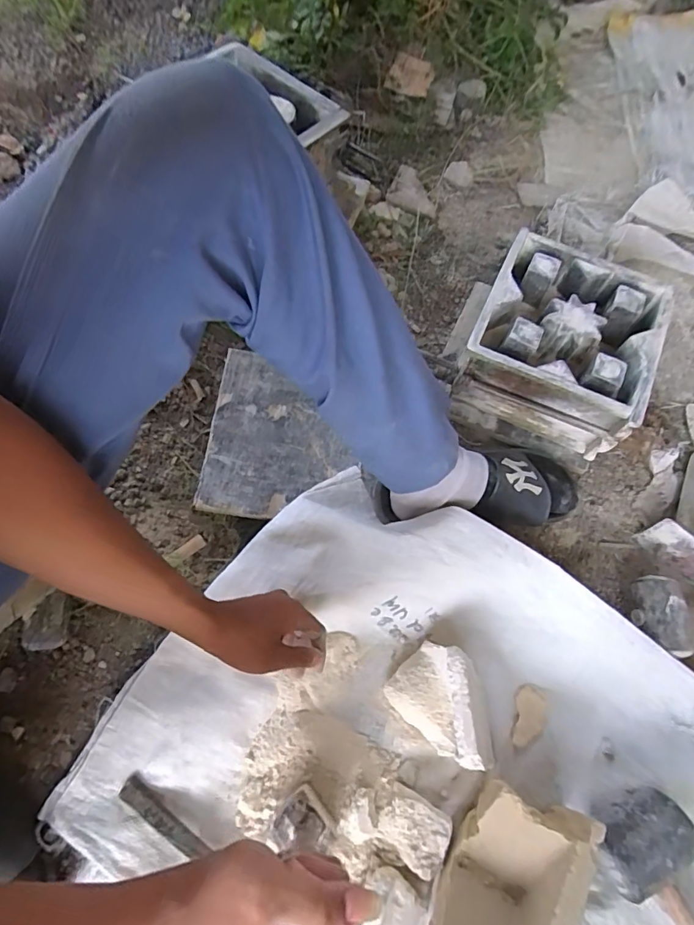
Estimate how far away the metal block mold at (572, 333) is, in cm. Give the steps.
Edges: (603, 259), (527, 447)
True size: about 28.6 cm
Apparent size = sqrt((603 - 527)^2 + (447 - 259)^2) = 203 px
Focal length: about 480 px
Depth = focal length * true size / apparent size = 480 * 28.6 / 203 = 67.6 cm
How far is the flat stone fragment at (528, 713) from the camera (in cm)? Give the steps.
Edges: (530, 684), (523, 750)
True size: about 7.9 cm
Apparent size = sqrt((530 - 523)^2 + (750 - 684)^2) = 66 px
Depth = focal length * true size / apparent size = 480 * 7.9 / 66 = 57.5 cm
